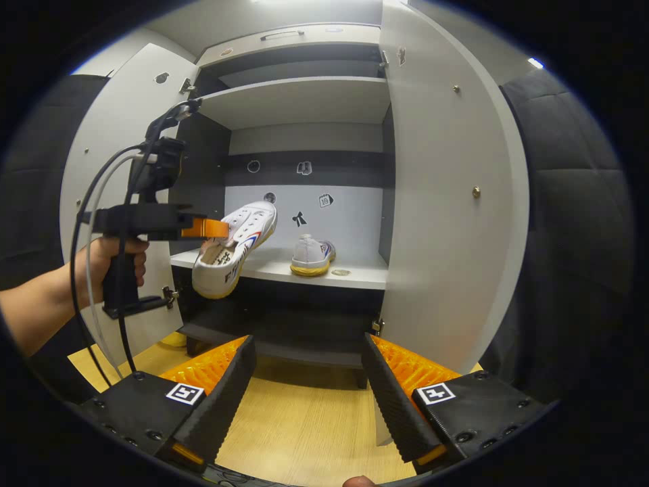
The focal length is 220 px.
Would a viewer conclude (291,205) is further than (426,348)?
Yes

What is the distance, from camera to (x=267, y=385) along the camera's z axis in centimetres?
39.6

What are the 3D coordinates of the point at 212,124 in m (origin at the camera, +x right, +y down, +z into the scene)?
(-0.324, -0.405, 0.490)

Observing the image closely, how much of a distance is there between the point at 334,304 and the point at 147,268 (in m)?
0.536

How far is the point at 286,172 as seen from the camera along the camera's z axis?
23.79 inches

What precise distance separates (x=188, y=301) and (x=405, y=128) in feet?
2.125

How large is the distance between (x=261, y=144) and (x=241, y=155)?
2.99 inches

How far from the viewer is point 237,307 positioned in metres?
0.595

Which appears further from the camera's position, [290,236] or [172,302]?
[290,236]

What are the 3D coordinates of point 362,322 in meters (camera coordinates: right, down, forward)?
(0.108, 0.249, 0.566)

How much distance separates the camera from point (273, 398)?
35.8 cm

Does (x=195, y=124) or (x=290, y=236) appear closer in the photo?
(x=195, y=124)

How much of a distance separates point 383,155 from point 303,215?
0.307m

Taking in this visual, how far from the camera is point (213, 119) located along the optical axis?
1.581 feet

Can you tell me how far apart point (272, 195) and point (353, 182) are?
0.787 ft

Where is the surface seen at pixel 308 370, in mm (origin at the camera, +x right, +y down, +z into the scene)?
(-35, 365, 464)

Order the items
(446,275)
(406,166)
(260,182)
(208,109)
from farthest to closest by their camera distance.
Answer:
1. (260,182)
2. (208,109)
3. (406,166)
4. (446,275)

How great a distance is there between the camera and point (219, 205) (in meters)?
0.612

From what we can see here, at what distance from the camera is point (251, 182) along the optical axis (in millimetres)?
619

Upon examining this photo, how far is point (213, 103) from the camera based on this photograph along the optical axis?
1.256 feet

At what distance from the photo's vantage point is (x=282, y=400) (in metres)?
0.353

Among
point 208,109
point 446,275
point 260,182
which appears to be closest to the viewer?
point 446,275

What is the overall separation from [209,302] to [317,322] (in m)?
0.352
